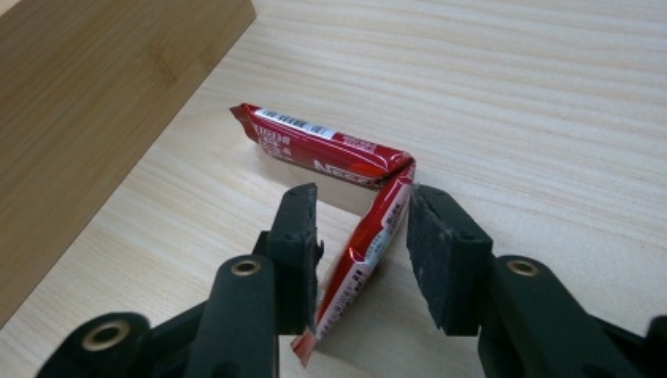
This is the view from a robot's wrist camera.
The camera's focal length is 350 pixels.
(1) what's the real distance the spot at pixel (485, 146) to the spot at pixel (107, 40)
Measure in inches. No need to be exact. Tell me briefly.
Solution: Just about 6 inches.
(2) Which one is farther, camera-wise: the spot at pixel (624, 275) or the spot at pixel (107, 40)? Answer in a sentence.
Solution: That's the spot at pixel (107, 40).
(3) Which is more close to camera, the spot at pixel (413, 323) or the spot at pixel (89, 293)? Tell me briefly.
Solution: Going with the spot at pixel (413, 323).
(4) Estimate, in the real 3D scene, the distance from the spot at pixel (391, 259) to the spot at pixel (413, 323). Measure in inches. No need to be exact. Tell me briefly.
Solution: Close to 1 inch.
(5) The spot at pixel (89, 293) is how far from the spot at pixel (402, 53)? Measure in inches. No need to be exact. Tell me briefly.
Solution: Roughly 7 inches.
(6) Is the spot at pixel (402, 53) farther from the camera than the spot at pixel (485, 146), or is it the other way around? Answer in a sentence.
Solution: The spot at pixel (402, 53) is further away.
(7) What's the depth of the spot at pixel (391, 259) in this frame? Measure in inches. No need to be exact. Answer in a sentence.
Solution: Its depth is about 5 inches.
